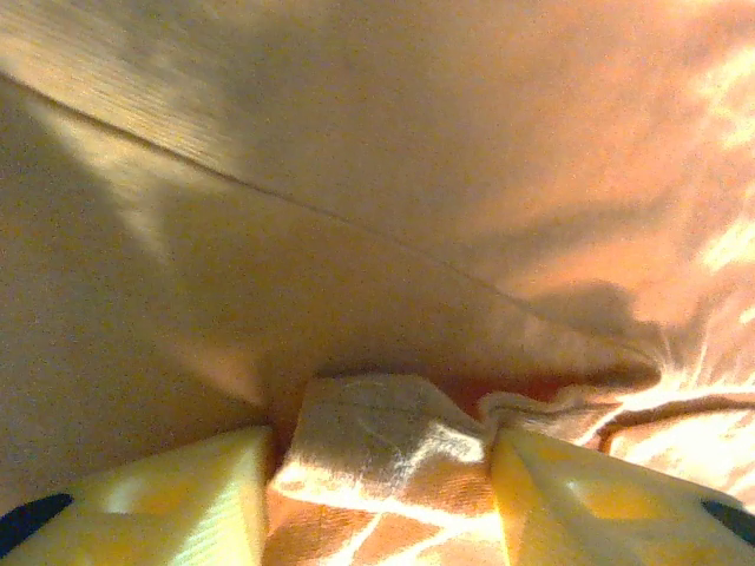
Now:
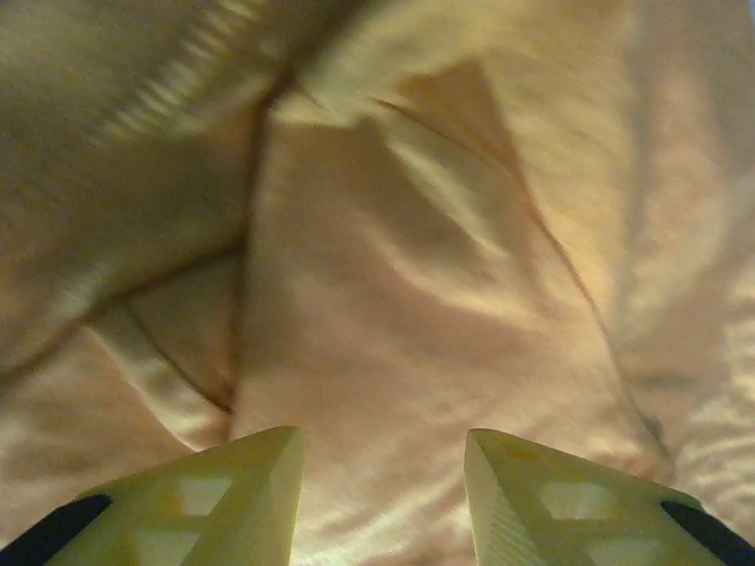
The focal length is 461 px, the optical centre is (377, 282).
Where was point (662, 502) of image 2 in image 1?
on the gripper
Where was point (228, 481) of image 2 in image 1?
on the gripper
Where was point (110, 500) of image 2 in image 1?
on the gripper
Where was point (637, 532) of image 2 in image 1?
on the gripper
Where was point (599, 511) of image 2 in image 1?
on the gripper
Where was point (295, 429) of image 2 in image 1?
on the gripper
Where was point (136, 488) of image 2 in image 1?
on the gripper
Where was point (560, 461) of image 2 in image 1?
on the gripper
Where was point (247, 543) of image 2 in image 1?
on the gripper
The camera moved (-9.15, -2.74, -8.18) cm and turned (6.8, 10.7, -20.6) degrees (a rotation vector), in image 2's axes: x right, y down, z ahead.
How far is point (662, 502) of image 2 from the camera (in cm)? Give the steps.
Same point in image 1: it moves with the camera, so can't triangulate
Estimated depth ≈ 6.2 cm
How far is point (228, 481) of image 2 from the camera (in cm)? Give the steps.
Same point in image 1: it moves with the camera, so can't triangulate
Estimated depth ≈ 7.0 cm
